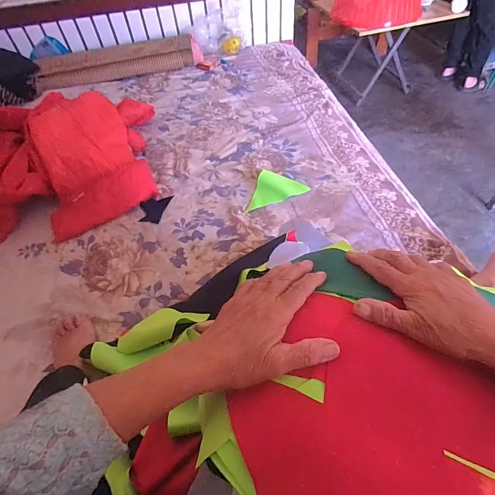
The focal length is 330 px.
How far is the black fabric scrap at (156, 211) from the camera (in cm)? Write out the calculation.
Endpoints: (139, 221), (173, 196)
Real span ≈ 11.0 cm
Apparent span = √((173 − 139)² + (221 − 196)²) = 42 px
Depth = focal length × real span ÷ apparent span = 330 × 11.0 ÷ 42 = 86.4 cm
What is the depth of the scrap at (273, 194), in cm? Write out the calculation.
Endpoints: (244, 211), (310, 189)
Real span ≈ 18.4 cm
Apparent span = √((310 − 244)² + (211 − 189)²) = 70 px
Depth = focal length × real span ÷ apparent span = 330 × 18.4 ÷ 70 = 86.7 cm
